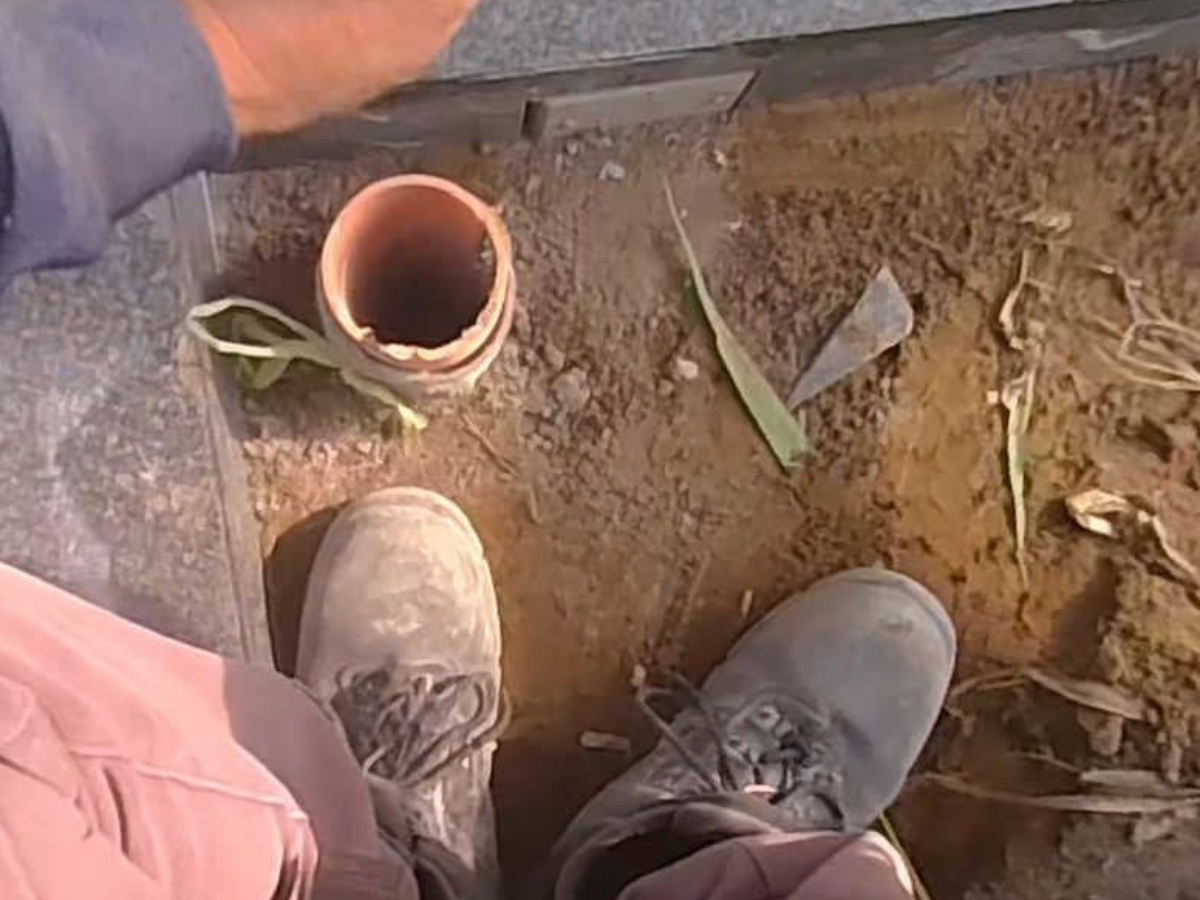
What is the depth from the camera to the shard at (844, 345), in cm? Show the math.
Edges: (893, 274), (792, 407)
Actual size across the view ≈ 9.6 cm
Apparent size = sqrt((893 - 792)^2 + (407 - 274)^2) = 167 px
Focal length ≈ 1050 px
Distance from the camera = focal length * actual size / apparent size = 1050 * 9.6 / 167 = 60.4 cm
